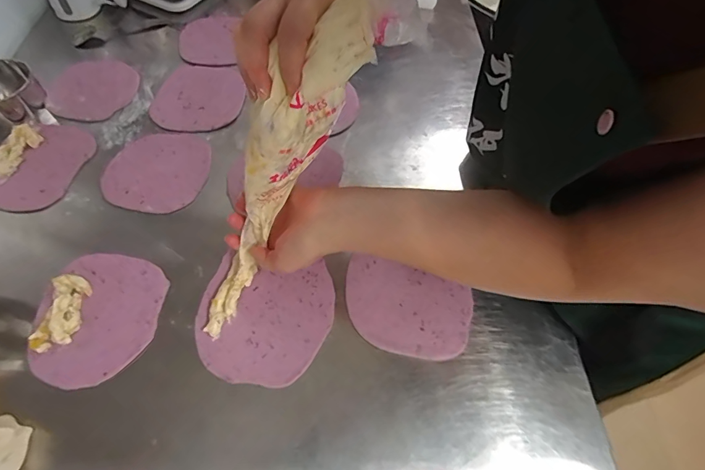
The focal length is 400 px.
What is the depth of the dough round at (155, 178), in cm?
53.8
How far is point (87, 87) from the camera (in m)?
0.628
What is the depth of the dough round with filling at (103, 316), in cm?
42.2
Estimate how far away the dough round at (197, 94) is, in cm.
62.3
